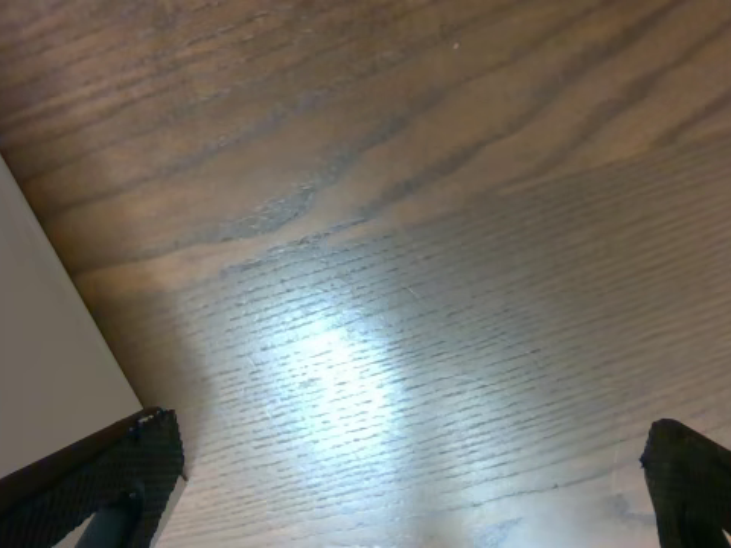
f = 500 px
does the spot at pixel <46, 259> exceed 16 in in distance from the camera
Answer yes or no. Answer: no
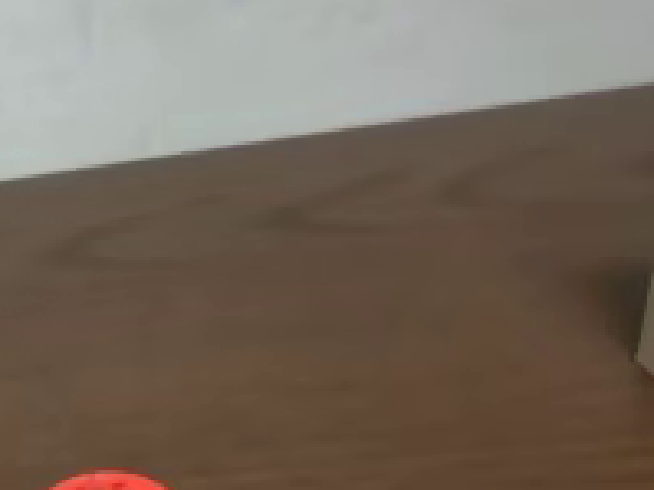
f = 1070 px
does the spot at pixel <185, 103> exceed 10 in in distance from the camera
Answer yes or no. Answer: yes
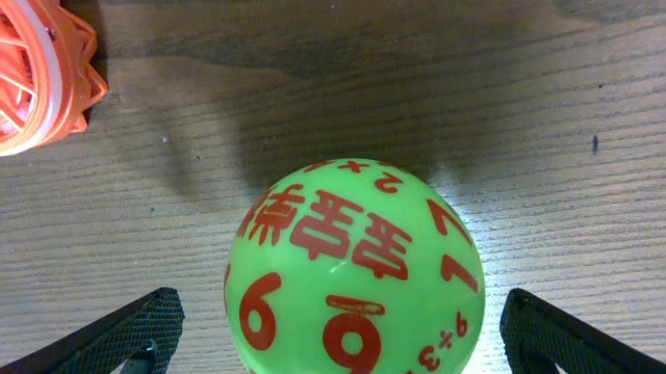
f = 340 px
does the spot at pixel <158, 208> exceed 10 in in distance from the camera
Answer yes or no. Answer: no
